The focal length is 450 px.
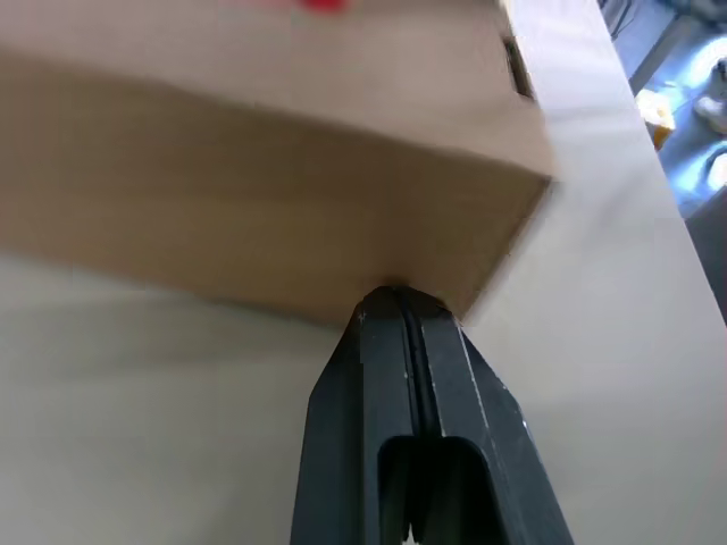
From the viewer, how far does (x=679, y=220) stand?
0.206 m

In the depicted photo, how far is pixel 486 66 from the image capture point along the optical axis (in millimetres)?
93

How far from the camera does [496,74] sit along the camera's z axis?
92mm

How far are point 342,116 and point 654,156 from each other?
0.241 m

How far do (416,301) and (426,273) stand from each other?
0.015m

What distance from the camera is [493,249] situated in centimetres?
8.5

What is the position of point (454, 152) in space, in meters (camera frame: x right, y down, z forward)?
(0.014, -0.019, 0.070)

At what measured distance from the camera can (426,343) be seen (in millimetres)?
68

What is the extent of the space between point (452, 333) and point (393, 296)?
0.042 ft

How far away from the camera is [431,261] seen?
0.285 feet

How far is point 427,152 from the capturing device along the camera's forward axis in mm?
70

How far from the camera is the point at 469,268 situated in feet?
0.290

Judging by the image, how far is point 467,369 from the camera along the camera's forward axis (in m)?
0.065

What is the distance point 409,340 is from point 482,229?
0.084 ft

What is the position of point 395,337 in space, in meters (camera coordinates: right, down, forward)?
(0.005, 0.010, 0.069)

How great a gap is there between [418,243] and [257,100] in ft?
0.123

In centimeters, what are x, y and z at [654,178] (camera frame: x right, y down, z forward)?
(15.0, -4.9, 22.7)
